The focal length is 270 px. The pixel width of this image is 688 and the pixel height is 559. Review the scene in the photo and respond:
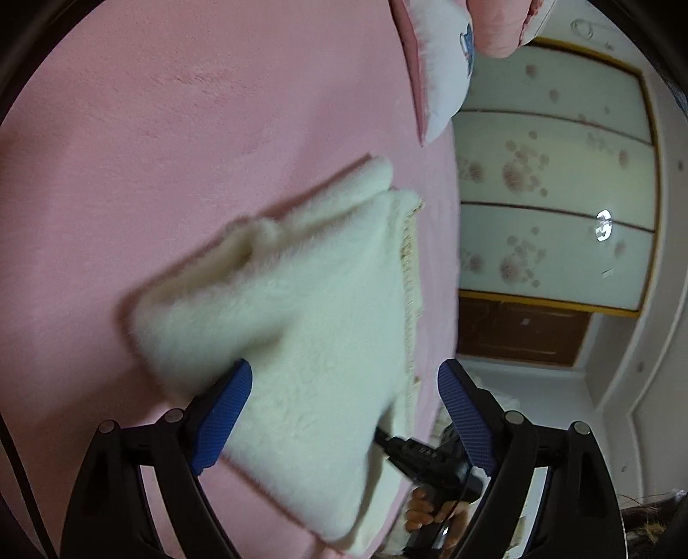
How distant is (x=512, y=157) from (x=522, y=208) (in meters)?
0.354

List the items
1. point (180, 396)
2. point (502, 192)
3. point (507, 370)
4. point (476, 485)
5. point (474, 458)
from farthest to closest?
1. point (507, 370)
2. point (502, 192)
3. point (476, 485)
4. point (180, 396)
5. point (474, 458)

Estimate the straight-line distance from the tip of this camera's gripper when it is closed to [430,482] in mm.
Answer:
233

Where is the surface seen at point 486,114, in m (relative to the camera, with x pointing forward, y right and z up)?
(1.256, 0.943, 1.167)

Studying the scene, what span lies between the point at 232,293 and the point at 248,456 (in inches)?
3.87

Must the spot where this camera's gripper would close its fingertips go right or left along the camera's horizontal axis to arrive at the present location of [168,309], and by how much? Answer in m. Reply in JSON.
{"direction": "left", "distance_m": 0.066}

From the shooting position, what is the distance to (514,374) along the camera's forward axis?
2300mm

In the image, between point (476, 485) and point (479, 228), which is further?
point (479, 228)

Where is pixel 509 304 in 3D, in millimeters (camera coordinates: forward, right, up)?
(2213, 1618, -111)

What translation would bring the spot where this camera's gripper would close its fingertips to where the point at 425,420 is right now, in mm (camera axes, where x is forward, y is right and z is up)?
(636, 271, -382)

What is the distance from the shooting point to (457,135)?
4.701ft

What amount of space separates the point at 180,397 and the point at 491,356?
3.011 meters

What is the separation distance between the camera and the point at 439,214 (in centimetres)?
62.8

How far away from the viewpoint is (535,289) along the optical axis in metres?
1.591

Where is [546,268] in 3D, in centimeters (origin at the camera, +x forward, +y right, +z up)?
(149.4, 146.2, 17.1)

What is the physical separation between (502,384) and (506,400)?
2.199 feet

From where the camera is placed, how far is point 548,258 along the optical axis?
145.6 centimetres

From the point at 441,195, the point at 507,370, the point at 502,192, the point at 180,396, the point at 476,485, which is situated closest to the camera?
the point at 180,396

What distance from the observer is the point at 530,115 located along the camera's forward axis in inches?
43.08

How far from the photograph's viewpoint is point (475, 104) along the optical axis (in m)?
1.260

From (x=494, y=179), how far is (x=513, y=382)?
1968 mm

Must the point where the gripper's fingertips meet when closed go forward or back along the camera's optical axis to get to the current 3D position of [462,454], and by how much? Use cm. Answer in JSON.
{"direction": "forward", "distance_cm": 9.9}

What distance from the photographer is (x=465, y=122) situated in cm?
136.0

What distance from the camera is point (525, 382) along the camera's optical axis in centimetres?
214.5

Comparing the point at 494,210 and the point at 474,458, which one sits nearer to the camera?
the point at 474,458

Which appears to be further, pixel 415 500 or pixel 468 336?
pixel 468 336

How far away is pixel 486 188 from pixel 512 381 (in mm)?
1931
